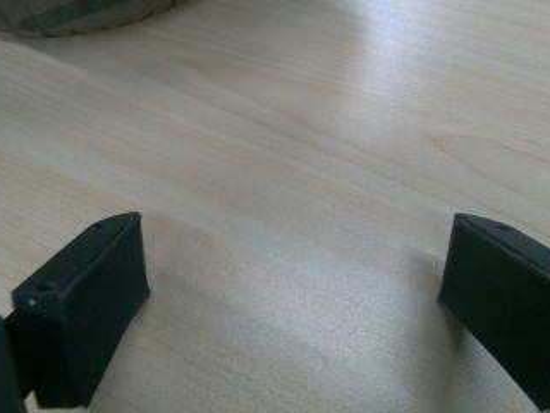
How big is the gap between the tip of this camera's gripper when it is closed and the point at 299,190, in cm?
1.6

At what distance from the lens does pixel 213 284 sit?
10.7cm

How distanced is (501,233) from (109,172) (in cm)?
11.3

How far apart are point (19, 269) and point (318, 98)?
0.114 meters

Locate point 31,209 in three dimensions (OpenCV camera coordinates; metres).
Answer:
(-0.078, 0.001, 0.116)

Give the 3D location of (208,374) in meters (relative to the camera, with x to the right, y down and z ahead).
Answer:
(-0.017, 0.044, 0.096)

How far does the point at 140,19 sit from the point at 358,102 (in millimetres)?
99

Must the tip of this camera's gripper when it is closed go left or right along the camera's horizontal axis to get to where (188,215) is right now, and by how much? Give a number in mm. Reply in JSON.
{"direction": "left", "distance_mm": 31}

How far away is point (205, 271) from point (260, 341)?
2.5 centimetres

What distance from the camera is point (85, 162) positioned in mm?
125

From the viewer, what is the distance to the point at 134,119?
13.3cm

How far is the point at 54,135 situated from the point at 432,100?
0.453 feet

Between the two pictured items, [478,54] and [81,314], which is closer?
[81,314]

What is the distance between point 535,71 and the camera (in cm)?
14.9

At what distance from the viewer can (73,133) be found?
0.130 meters

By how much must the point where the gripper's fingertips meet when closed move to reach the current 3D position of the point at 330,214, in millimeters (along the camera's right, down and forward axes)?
(13, -4, 6)

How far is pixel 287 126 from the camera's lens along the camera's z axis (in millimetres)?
133

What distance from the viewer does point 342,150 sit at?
129mm

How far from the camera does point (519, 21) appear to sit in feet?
0.532

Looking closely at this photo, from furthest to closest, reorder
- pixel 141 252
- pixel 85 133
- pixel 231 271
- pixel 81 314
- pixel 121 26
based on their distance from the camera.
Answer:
pixel 121 26 > pixel 85 133 > pixel 231 271 > pixel 141 252 > pixel 81 314

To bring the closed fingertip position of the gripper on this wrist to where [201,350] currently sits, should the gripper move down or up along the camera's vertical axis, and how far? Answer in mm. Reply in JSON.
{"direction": "down", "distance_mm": 32}

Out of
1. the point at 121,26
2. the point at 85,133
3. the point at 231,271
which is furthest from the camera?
the point at 121,26

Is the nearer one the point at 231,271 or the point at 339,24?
the point at 231,271

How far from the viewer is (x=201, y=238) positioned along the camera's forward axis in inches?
4.46

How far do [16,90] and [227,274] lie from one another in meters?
0.111

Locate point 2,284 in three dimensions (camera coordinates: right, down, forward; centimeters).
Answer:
(-7.9, 2.3, 10.4)

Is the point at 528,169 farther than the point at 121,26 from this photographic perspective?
No
